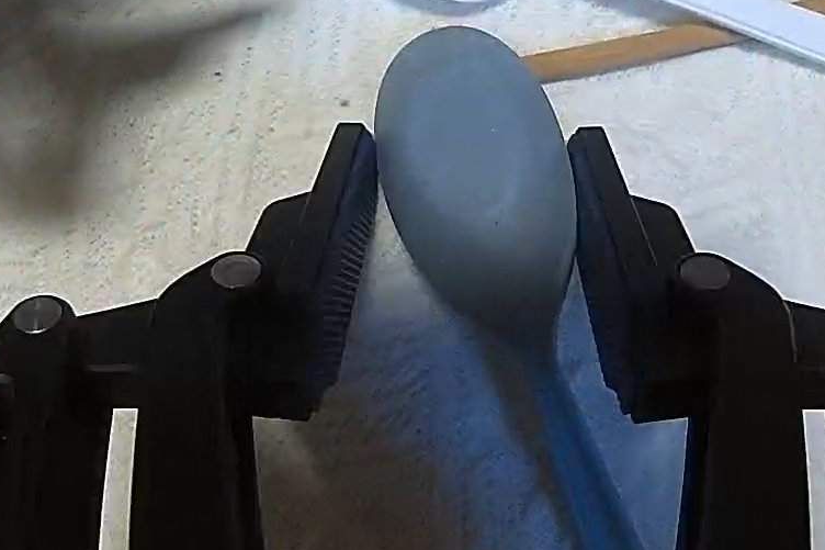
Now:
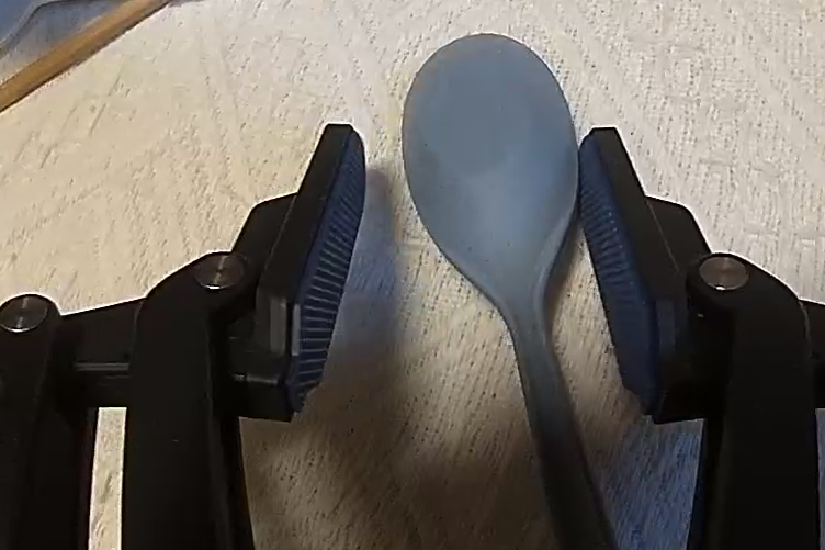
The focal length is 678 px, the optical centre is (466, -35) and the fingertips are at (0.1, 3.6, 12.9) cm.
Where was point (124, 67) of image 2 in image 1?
[679, 105]
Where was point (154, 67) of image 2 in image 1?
[717, 121]
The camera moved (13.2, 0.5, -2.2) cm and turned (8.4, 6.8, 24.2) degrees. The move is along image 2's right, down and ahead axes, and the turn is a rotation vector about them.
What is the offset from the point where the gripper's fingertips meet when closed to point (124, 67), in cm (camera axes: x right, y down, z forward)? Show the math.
Same point in image 1: (679, 105)
Lens distortion: too large to triangulate
Depth by eye ≈ 15.9 cm
Right of the camera ≈ -8.9 cm
Down from the camera ≈ 2.7 cm
Offset = (right, down, depth) - fingertips = (-8.9, 2.7, 15.9) - (0.1, 3.6, 12.9) = (-9.0, -0.9, 3.0) cm
Between the fingers? no
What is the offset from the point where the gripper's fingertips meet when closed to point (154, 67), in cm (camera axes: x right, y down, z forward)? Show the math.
Same point in image 1: (717, 121)
Lens distortion: too large to triangulate
Depth by eye ≈ 15.9 cm
Right of the camera ≈ -8.0 cm
Down from the camera ≈ 2.6 cm
Offset = (right, down, depth) - fingertips = (-8.0, 2.6, 15.9) - (0.1, 3.6, 12.9) = (-8.1, -1.0, 3.0) cm
Between the fingers? no
